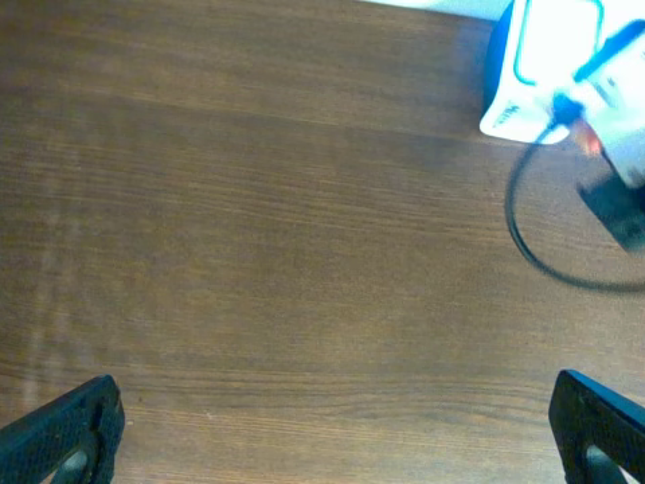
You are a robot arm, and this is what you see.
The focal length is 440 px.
depth from camera for the spot at column 139, row 327
[cm] Digits only. 39.1
the spot at column 261, row 62 vs the spot at column 234, row 414, which is further away spot at column 261, row 62
Does the gap between the lens and the spot at column 270, row 229 exceed 30 cm? yes
Tell me which of the spot at column 616, row 217 and the spot at column 129, row 237 sits nearer to the lens. spot at column 616, row 217
Compute the depth of the spot at column 90, row 31 in camera coordinates. [cm] Digits only. 44.8
How long would a straight line from the spot at column 90, row 31 to the spot at column 139, row 327 be? [cm] Digits only. 30.2
